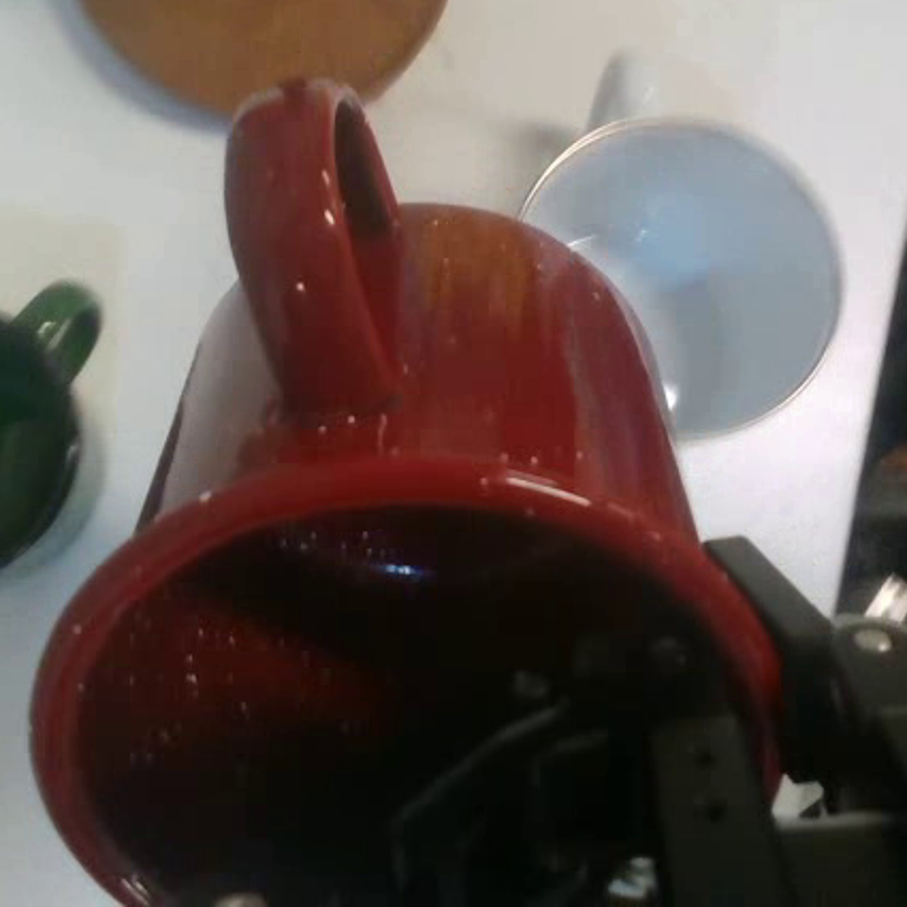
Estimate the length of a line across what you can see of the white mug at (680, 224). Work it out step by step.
Real span ≈ 13.1 cm
Edge pixels: (594, 102), (797, 390)
Span in the image = √((797 − 594)² + (390 − 102)²) = 352 px
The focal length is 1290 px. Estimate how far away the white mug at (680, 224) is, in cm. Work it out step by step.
Depth = focal length × real span ÷ span in the image = 1290 × 13.1 ÷ 352 = 48.0 cm
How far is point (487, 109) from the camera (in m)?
0.52
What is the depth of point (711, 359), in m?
0.48
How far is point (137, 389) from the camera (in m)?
0.48
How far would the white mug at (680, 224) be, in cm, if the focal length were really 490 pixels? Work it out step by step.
Depth = focal length × real span ÷ span in the image = 490 × 13.1 ÷ 352 = 18.2 cm
